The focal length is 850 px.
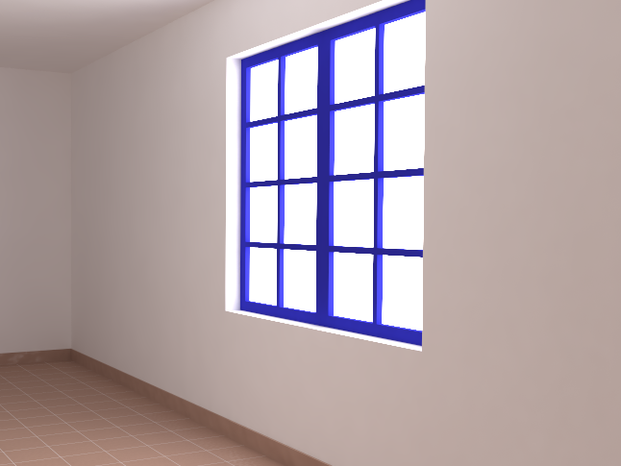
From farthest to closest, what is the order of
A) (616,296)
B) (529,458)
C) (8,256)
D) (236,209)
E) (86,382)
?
1. (8,256)
2. (86,382)
3. (236,209)
4. (529,458)
5. (616,296)

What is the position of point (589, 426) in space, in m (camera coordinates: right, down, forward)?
(0.87, 0.60, 2.70)

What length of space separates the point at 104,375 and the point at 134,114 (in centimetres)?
206

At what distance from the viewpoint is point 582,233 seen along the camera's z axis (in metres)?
2.72

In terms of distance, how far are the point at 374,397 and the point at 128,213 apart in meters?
3.09

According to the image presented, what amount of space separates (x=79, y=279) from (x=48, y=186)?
33.3 inches

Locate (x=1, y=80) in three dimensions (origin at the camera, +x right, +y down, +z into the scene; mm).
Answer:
(-2581, -1277, 7010)

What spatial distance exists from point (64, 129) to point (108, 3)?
254 cm

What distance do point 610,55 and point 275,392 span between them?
243 cm

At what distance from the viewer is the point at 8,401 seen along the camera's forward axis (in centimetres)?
562

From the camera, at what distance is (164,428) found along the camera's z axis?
496 cm

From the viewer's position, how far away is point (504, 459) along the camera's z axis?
300cm

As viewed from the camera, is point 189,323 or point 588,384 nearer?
point 588,384

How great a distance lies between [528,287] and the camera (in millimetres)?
2910

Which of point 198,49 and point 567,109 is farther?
point 198,49

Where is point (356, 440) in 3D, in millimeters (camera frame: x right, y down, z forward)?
(199, 912, 3746)

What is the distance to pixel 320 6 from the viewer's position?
13.1 feet

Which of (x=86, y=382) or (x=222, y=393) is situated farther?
(x=86, y=382)

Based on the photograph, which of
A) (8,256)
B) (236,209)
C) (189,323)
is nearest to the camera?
(236,209)

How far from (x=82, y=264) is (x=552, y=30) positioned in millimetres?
5124

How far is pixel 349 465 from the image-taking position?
3791 millimetres

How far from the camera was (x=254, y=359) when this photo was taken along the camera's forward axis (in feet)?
14.9

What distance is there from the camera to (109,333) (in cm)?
651
